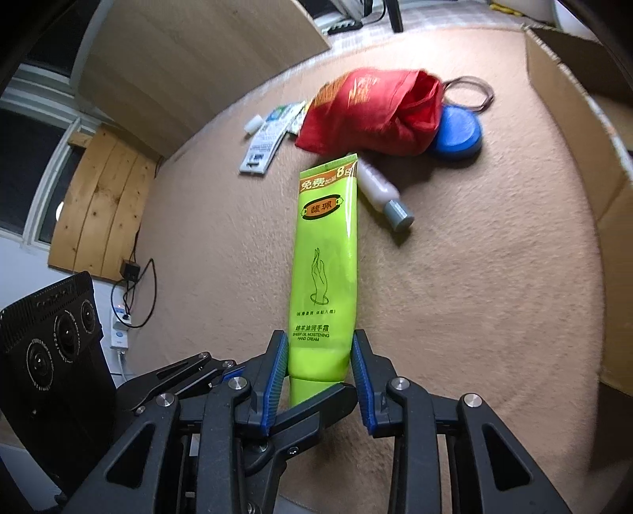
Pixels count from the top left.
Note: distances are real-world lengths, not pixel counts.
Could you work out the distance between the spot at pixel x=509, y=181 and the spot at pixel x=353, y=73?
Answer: It comes to 14.8 centimetres.
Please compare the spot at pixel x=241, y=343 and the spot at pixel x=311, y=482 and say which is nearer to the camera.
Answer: Pretty sure it's the spot at pixel x=311, y=482.
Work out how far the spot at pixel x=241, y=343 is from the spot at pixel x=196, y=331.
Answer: Roughly 9.4 centimetres.
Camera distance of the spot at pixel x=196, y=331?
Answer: It's 27.5 centimetres away.
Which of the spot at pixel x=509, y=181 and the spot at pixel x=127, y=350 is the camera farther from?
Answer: I think the spot at pixel x=127, y=350.
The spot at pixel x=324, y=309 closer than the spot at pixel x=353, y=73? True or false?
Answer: True
